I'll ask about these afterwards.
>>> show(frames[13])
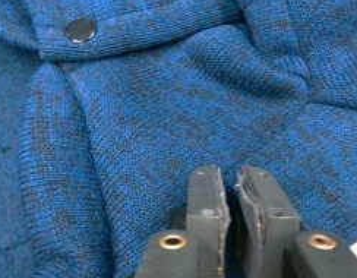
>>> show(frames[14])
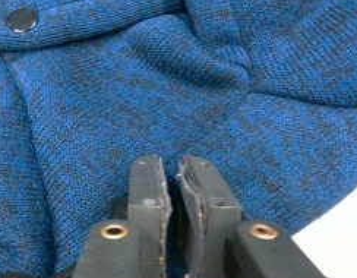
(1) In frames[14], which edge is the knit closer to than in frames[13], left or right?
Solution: left
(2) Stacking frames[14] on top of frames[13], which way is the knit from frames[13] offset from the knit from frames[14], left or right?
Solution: right
